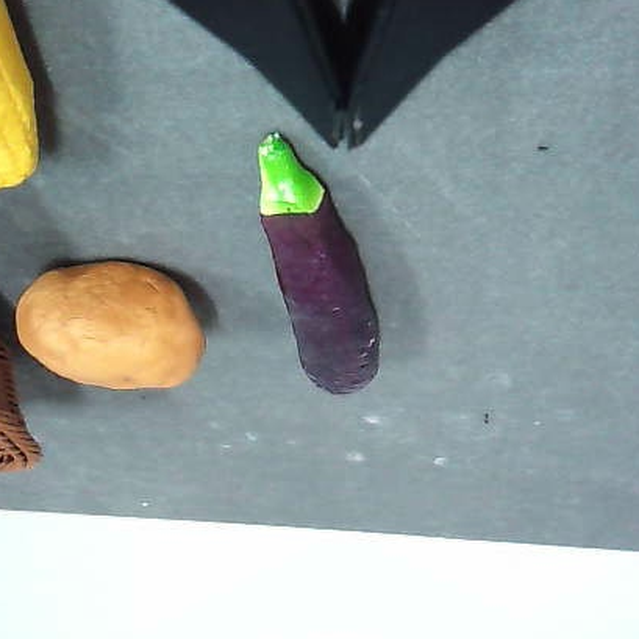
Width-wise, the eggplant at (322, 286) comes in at 1.5 inches.
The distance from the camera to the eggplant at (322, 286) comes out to 12.2 inches.
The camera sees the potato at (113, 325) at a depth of 13.1 inches.
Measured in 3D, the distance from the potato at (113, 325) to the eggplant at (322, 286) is 4.0 inches.
